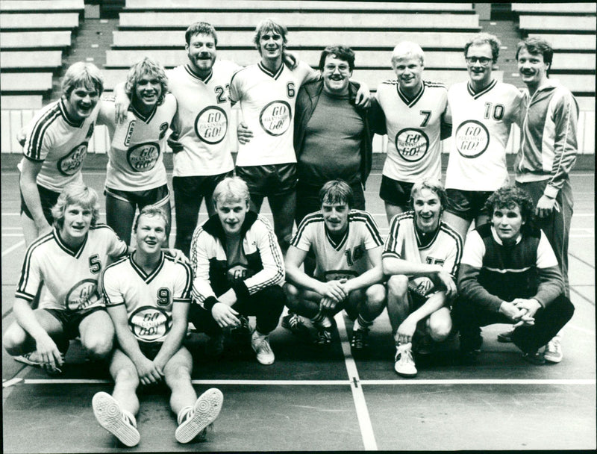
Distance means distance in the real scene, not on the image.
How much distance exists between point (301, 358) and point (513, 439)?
1.40 m

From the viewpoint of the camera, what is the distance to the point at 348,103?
466 centimetres

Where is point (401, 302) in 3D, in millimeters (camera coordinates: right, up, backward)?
(580, -425, -4098)

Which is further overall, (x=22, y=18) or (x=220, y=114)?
(x=22, y=18)

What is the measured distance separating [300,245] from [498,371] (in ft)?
4.33

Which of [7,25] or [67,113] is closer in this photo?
[67,113]

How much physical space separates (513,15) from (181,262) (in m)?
13.0

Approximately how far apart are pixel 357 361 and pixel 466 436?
106 centimetres

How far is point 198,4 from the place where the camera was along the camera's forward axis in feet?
48.5

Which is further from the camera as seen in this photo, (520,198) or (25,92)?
(25,92)

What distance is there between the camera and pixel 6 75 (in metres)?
13.6

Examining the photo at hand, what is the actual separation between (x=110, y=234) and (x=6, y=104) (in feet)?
34.2

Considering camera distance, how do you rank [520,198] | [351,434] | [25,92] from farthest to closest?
[25,92]
[520,198]
[351,434]

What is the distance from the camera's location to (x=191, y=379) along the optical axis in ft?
12.7

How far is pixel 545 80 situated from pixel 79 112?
8.69 feet

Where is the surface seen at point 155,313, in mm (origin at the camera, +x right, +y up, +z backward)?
(-744, -453, -3807)

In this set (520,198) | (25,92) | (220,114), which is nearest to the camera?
(520,198)

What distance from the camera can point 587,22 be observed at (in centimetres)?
1474

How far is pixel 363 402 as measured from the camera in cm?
361

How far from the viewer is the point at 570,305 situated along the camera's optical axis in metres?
4.01

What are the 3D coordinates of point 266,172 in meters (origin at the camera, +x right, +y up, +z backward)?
(-0.20, 0.35, -4.68)

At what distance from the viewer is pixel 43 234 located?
3.97 m

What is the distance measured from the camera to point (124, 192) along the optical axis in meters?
4.46
